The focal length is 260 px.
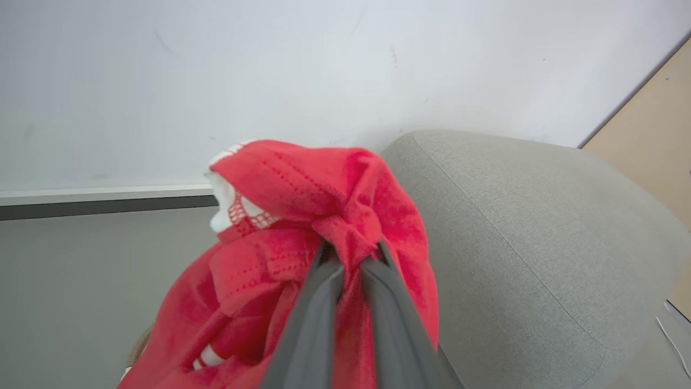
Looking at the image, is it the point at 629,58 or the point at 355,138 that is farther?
the point at 629,58

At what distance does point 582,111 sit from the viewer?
1130 mm

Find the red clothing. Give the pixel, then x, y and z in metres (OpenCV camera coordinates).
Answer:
(302, 183), at (-0.015, -0.007, 0.087)

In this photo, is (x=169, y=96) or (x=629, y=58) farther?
(x=629, y=58)

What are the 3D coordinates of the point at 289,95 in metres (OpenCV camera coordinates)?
(-0.118, -0.229, 0.546)

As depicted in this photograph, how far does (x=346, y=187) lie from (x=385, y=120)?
661 millimetres

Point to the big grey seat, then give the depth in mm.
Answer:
(529, 227), 429 mm

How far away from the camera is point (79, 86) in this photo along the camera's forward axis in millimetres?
387

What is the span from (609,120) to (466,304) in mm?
1609

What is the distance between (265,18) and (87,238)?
0.55 m

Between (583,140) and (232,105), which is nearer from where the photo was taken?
(232,105)

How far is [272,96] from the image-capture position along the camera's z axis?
53.2cm

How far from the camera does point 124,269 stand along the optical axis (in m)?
0.50

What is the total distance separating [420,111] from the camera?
735mm

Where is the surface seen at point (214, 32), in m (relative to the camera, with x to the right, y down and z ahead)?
(-0.213, -0.279, 0.415)

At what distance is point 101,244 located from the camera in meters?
0.51

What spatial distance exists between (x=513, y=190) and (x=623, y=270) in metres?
0.22

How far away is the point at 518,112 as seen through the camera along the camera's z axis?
92.6cm

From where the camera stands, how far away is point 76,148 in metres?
0.45
